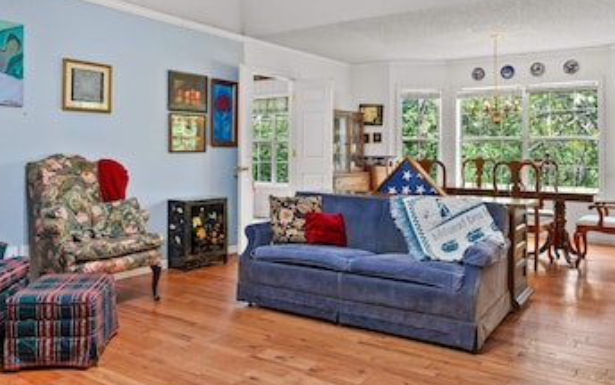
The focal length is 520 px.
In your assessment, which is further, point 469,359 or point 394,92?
point 394,92

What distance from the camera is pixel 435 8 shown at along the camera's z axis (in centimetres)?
482

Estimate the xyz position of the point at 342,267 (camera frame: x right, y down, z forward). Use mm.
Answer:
(239, 506, 3556)

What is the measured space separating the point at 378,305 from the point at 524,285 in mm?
1481

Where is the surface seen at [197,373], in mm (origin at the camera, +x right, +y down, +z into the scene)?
(-590, 964, 2828)

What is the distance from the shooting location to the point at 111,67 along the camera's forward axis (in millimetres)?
4782

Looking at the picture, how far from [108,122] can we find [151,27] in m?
1.09

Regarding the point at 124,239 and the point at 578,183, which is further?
the point at 578,183

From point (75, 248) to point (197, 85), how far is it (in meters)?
2.47

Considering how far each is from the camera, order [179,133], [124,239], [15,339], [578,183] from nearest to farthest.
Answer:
[15,339] → [124,239] → [179,133] → [578,183]

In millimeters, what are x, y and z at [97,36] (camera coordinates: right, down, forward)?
(-1929, -1437, 4674)

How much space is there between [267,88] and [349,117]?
4.42ft

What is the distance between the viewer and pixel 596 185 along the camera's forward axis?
685cm

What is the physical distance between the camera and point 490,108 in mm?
6887

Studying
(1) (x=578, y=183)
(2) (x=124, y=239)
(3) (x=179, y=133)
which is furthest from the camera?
(1) (x=578, y=183)

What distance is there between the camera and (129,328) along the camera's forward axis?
3.52 meters

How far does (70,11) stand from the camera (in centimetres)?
446

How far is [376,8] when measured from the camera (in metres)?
5.06

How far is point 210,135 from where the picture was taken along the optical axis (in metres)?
5.78

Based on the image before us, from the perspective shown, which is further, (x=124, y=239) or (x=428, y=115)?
(x=428, y=115)

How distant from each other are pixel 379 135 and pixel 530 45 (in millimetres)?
2515

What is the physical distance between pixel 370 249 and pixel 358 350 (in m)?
0.97

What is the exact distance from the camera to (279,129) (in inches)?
307
